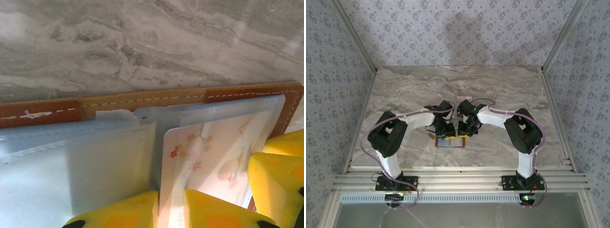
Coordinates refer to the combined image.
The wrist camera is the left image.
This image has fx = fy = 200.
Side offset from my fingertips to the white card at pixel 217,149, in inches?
0.8 inches right

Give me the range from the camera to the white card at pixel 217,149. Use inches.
3.4 inches

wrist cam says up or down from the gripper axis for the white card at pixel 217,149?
up

